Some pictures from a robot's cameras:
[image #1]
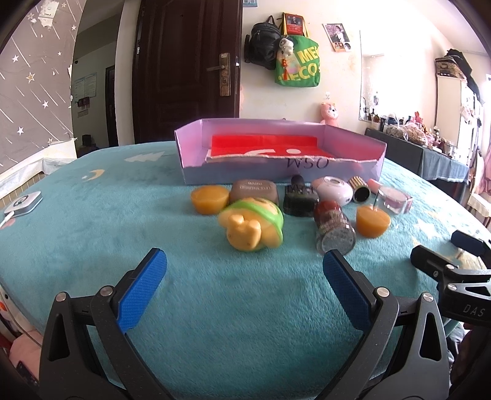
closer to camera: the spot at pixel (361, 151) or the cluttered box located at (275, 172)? the cluttered box located at (275, 172)
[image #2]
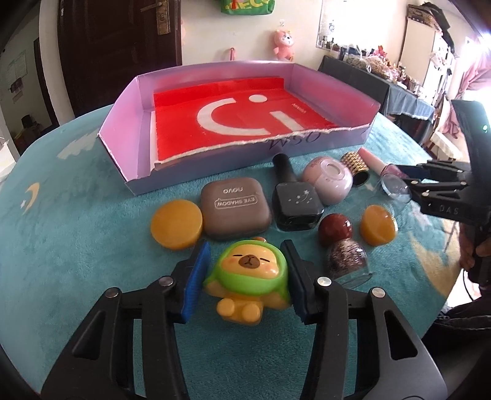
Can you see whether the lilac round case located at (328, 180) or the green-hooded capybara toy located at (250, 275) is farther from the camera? the lilac round case
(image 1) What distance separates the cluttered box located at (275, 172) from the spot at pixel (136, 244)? 6.8 inches
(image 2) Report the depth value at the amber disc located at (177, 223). 4.7 inches
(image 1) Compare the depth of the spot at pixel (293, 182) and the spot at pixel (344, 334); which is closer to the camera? the spot at pixel (344, 334)
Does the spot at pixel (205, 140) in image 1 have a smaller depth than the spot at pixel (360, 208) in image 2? nope
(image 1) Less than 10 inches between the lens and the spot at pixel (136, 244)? yep
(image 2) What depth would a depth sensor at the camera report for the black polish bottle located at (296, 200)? 5.2 inches
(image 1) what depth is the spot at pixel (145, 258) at 3.5 inches
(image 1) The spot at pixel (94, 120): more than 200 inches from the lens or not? nope
